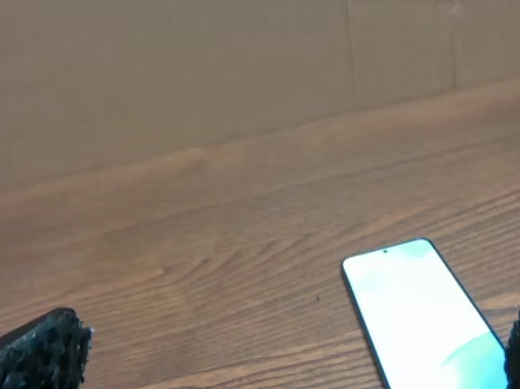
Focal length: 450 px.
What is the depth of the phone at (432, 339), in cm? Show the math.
Actual size ≈ 7.4 cm
Edge pixels: (377, 361), (485, 320)
Size in the image = √((485 - 377)² + (361 - 320)²) = 116 px
Depth = focal length · actual size / size in the image = 450 · 7.4 / 116 = 28.7 cm
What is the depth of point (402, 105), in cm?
62.4
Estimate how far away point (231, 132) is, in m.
0.621
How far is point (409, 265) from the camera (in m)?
0.338
